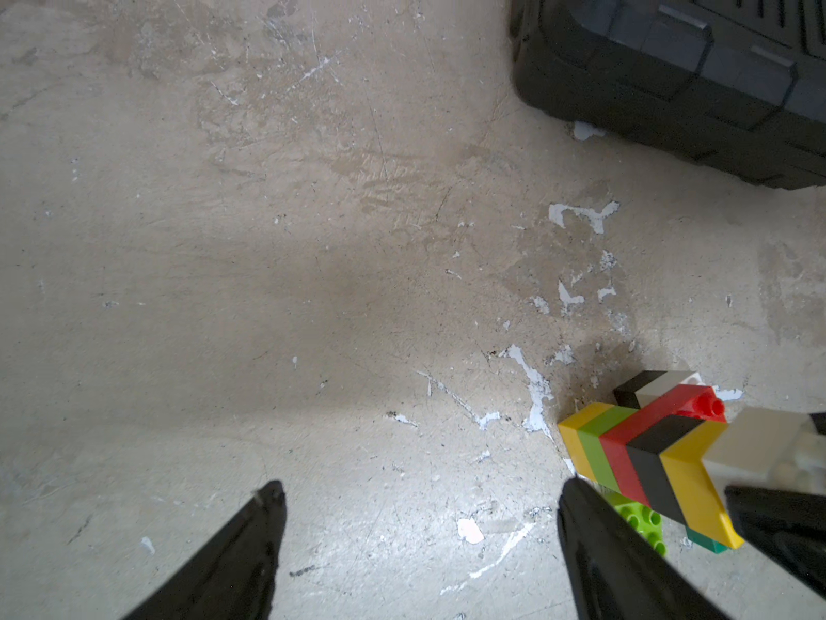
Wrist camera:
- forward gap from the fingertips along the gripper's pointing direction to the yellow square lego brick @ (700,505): 2.3 cm.
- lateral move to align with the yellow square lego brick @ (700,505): 10.3 cm to the right.
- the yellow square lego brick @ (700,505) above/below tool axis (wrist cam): 3.5 cm down.
